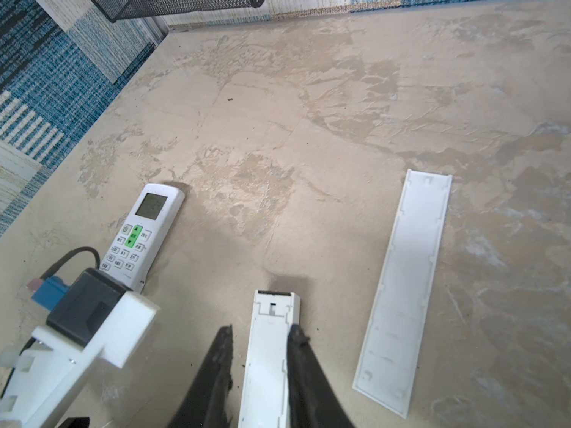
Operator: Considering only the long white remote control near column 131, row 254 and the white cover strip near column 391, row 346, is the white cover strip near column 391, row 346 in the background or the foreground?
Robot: the foreground
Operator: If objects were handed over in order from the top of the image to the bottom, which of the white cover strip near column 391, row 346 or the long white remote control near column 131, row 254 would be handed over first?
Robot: the long white remote control
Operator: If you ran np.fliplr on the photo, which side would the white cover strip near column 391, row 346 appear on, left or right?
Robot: left
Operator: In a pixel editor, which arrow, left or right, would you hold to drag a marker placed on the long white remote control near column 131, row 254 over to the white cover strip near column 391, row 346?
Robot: right
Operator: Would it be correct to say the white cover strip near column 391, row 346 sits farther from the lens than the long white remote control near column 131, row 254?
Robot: no
